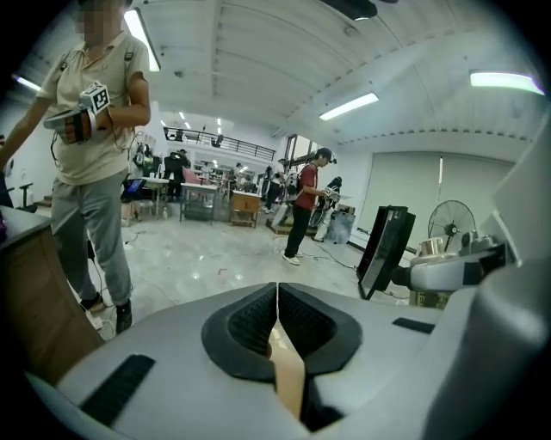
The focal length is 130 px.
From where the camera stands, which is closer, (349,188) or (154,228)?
(154,228)

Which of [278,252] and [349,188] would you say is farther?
[349,188]

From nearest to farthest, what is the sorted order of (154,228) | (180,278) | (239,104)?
(180,278)
(154,228)
(239,104)

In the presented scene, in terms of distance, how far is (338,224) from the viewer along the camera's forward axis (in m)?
2.993

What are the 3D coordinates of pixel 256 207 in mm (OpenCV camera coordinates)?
(-433, -254, 2813)

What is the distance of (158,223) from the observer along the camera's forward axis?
1.910 m

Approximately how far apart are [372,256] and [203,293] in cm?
177.4

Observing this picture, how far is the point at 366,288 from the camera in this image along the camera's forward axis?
1178mm

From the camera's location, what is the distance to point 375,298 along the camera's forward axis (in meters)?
1.165

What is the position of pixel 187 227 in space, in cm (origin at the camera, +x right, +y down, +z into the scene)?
(-161.0, 15.0, 209.2)

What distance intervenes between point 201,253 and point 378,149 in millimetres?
4269

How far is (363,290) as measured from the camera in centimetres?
121.1

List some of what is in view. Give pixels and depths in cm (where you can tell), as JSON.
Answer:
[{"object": "black screen", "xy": [383, 249], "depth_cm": 108.4}, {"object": "fan", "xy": [450, 224]}, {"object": "thin tan strip", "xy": [287, 374]}]

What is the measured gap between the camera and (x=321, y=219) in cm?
295.2

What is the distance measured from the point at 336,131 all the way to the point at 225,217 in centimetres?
317.3

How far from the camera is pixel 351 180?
3.278 meters

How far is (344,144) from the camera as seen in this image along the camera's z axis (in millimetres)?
3394

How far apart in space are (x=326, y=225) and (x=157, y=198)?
363.6cm
